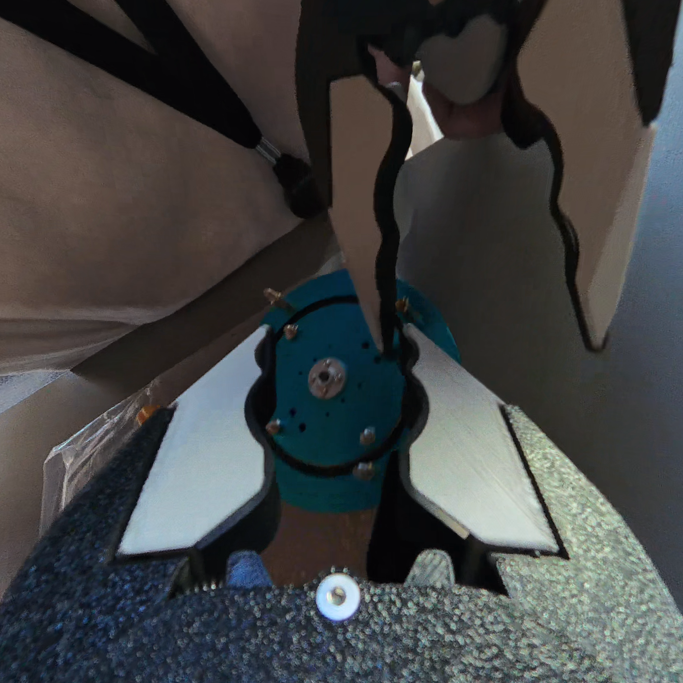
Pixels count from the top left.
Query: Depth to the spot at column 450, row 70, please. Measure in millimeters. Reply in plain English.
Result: The scene depth at the spot at column 450, row 70 is 139 mm.
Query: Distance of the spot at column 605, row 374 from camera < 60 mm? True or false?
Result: False.
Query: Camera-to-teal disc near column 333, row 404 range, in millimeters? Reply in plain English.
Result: The camera sees the teal disc near column 333, row 404 at a depth of 171 mm.
